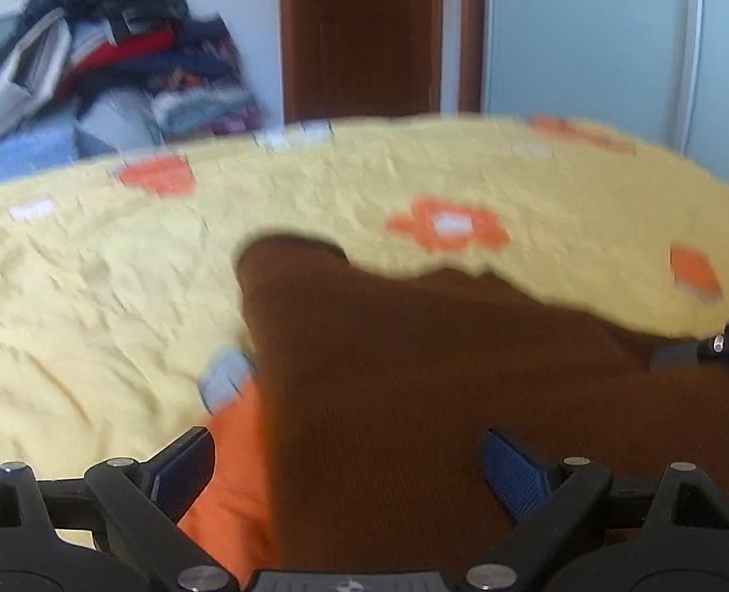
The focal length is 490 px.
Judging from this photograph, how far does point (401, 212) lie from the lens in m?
0.399

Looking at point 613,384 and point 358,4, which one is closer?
point 613,384

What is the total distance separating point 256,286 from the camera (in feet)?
0.745

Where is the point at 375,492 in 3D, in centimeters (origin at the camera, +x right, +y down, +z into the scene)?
(0.3, 5.7, 13.5)

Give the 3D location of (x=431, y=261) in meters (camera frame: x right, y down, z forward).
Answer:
(0.046, -0.024, 0.334)

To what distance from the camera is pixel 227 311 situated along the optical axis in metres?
0.280

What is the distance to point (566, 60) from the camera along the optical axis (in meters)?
1.097

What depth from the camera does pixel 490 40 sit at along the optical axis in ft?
4.504

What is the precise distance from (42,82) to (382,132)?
142.7cm

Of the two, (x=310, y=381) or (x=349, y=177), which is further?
(x=349, y=177)

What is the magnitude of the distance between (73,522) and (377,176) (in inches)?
17.08

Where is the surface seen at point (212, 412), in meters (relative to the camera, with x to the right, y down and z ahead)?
(-0.069, 0.052, 0.210)

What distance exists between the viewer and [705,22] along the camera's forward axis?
26.38 inches

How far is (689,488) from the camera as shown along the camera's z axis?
7.8cm

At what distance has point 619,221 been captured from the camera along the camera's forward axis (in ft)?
1.306

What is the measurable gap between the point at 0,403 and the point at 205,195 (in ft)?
0.930

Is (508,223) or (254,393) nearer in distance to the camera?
(254,393)

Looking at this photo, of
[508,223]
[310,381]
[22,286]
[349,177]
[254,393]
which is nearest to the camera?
[310,381]

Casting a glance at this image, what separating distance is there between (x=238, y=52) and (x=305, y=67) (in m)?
0.346

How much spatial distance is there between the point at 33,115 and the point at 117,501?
1868 mm

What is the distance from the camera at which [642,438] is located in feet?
0.457

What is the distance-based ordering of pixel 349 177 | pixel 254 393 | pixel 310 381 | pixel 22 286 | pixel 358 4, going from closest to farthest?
pixel 310 381, pixel 254 393, pixel 22 286, pixel 349 177, pixel 358 4

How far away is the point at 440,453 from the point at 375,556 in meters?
0.039
